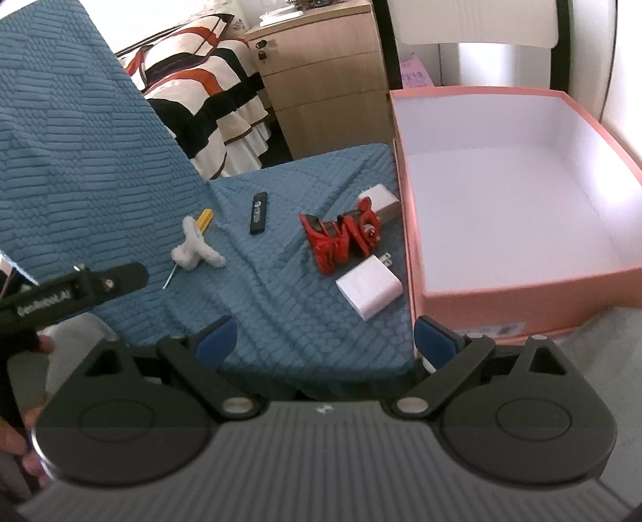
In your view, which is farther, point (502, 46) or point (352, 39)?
point (352, 39)

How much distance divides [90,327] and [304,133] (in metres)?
1.018

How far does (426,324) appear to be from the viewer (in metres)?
0.112

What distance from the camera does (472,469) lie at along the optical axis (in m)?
0.036

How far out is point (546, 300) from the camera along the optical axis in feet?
0.568

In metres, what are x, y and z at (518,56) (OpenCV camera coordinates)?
(0.487, -0.501, 0.512)

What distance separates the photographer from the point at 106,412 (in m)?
0.044

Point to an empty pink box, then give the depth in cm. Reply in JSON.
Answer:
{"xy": [521, 289], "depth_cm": 16.7}

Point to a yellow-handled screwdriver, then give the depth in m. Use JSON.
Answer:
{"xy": [206, 219], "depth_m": 0.496}

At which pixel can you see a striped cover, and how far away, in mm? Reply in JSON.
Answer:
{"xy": [209, 88], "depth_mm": 701}

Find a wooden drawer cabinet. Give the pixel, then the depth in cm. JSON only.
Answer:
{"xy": [321, 80], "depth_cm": 91.1}

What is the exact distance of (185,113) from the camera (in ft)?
1.961

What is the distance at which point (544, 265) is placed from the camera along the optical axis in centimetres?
28.7

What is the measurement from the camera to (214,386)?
0.205 feet

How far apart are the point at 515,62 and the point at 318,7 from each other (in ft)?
2.300

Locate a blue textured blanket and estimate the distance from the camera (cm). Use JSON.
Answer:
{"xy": [280, 304], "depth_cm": 36.0}

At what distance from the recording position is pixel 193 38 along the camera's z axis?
75.2 cm

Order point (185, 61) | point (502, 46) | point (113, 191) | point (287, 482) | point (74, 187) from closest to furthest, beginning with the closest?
1. point (287, 482)
2. point (74, 187)
3. point (113, 191)
4. point (502, 46)
5. point (185, 61)

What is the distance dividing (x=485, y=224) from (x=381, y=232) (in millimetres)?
139

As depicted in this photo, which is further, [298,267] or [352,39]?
[352,39]

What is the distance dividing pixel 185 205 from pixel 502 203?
53.6 cm

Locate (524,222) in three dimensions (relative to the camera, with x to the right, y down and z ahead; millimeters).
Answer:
(262, -40, 330)
